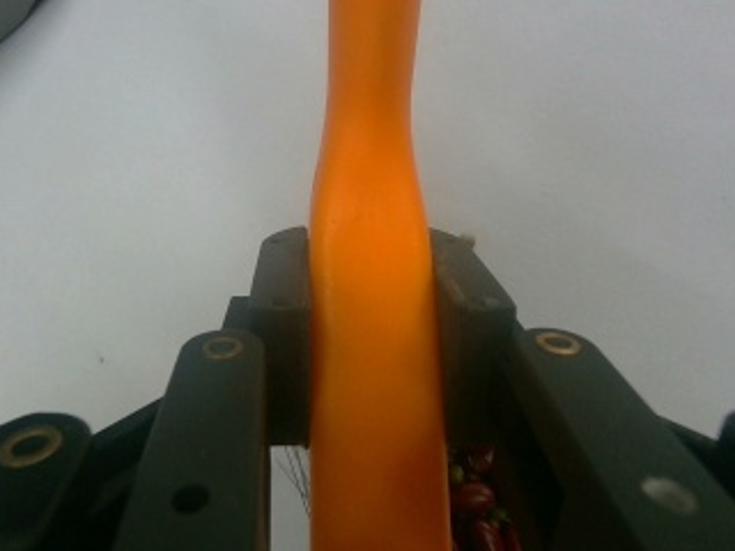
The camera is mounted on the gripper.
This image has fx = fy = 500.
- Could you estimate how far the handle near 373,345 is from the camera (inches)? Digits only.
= 2.9
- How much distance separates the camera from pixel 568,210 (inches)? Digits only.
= 6.2
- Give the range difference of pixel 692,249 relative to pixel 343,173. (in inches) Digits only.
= 3.0
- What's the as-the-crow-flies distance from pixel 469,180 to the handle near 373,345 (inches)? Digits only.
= 4.1
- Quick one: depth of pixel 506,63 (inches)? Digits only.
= 6.8
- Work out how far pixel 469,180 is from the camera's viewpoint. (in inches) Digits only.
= 6.4
